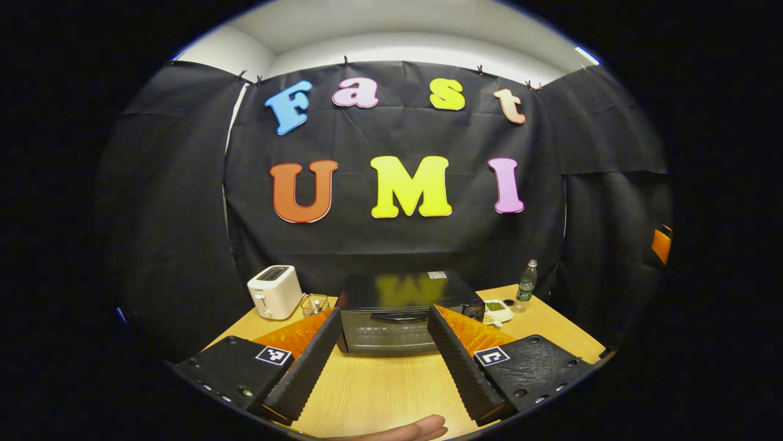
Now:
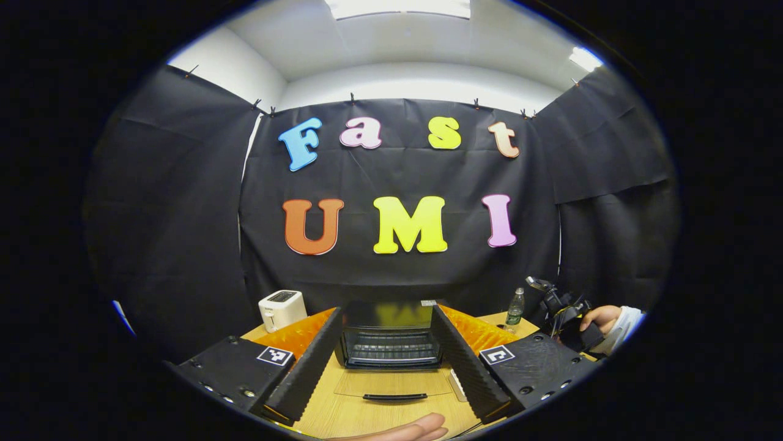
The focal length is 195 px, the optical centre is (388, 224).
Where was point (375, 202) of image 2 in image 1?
[373, 162]
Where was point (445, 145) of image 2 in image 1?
[448, 106]
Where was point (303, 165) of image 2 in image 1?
[292, 128]
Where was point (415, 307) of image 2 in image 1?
[417, 279]
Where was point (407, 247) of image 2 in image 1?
[408, 211]
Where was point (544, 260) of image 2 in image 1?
[551, 230]
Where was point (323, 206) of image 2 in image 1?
[314, 168]
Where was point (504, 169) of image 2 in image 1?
[510, 134]
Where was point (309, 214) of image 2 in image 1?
[300, 178]
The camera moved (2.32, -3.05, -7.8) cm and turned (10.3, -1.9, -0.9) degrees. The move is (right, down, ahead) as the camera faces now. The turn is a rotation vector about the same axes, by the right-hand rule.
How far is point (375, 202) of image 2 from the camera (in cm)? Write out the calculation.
In image 1: (373, 162)
Lens distortion: too large to triangulate
Depth by eye: about 86.2 cm
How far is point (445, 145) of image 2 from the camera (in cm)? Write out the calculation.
In image 1: (448, 106)
Lens distortion: too large to triangulate
Depth by eye: about 91.6 cm
